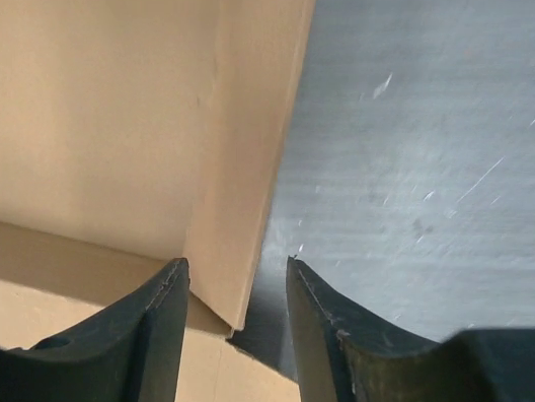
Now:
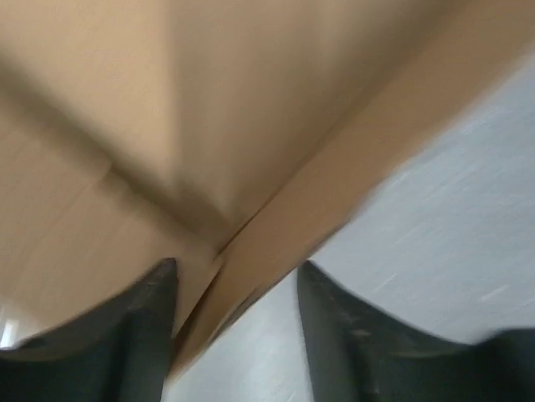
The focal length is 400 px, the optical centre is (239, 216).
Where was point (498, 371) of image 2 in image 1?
on the gripper
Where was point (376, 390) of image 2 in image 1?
on the gripper
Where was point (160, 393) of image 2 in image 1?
on the gripper
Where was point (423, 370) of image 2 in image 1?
on the gripper
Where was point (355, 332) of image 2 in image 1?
on the gripper
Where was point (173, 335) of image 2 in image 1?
on the gripper
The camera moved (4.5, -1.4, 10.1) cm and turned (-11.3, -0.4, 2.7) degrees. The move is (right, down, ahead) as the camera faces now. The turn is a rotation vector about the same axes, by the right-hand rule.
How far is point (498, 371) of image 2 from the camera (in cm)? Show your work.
Same point in image 1: it moves with the camera, so can't triangulate
Depth by eye ≈ 3.3 cm
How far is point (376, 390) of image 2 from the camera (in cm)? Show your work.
Same point in image 1: it moves with the camera, so can't triangulate
Depth by eye ≈ 5.2 cm
